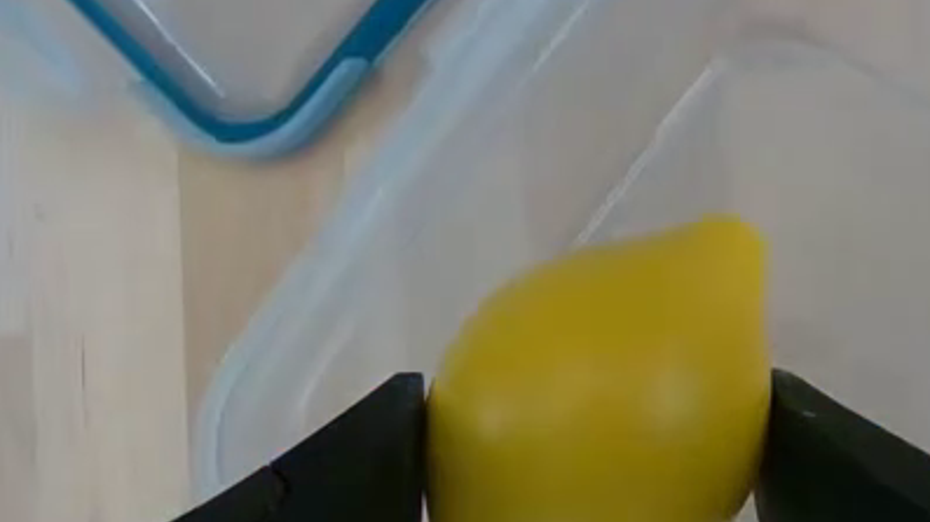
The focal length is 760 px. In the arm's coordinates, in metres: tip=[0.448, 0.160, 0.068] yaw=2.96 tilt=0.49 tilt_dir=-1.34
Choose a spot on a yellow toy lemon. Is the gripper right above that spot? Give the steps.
Yellow toy lemon: pixel (600, 389)
Where the gripper would land: (592, 409)
Gap right in the image ≈ 0.004 m
Gap up in the image ≈ 0.005 m
Image right, in the arm's axes = (cos(yaw), sin(yaw)) = (cos(2.96), sin(2.96)) = (-0.984, 0.181)
Image up, in the arm's axes = (-sin(yaw), cos(yaw)) = (-0.181, -0.984)
Move = gap right × image right + gap up × image up = 0.004 × (-0.984, 0.181) + 0.005 × (-0.181, -0.984) = (-0.005, -0.004) m
Target = tip + move = (0.448, 0.160) + (-0.005, -0.004) = (0.443, 0.156) m
Distance to move = √((-0.005)² + (-0.004)²) = 0.006 m
Lined up (within 0.02 m)? 0.006 < 0.02, so yes
